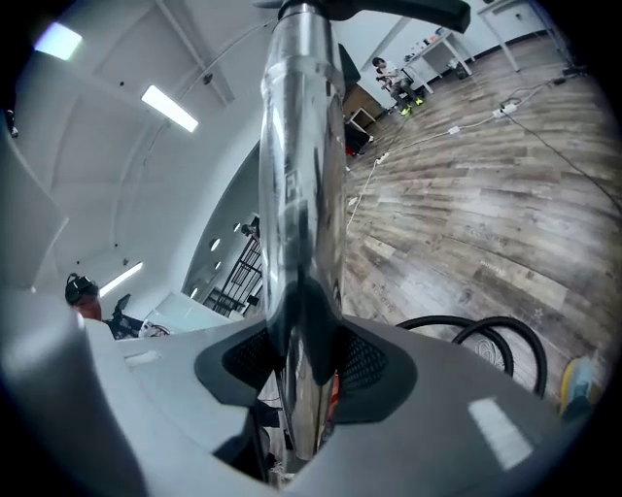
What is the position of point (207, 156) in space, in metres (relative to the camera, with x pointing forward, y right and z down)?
(2.957, -2.543, -2.148)

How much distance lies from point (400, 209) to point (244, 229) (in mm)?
2785

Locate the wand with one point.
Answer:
[301,184]

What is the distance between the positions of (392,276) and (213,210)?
408.0cm

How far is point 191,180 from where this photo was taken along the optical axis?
118.25 inches

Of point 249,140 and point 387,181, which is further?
point 249,140

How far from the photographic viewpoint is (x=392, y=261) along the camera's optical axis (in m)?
0.963

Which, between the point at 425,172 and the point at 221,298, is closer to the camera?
the point at 425,172

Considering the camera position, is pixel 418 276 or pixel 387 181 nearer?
pixel 418 276

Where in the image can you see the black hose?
(496, 339)

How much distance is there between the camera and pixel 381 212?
1.403 meters

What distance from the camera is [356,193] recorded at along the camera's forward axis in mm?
2248

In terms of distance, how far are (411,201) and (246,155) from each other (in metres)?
3.724

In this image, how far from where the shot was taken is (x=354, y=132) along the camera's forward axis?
3708 millimetres

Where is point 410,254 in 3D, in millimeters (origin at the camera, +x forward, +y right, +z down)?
(855, 660, 80)

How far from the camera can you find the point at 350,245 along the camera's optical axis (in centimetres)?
156.1

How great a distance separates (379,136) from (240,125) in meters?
3.481

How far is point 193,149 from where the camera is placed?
2.762 meters

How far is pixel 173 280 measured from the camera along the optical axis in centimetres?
353.0
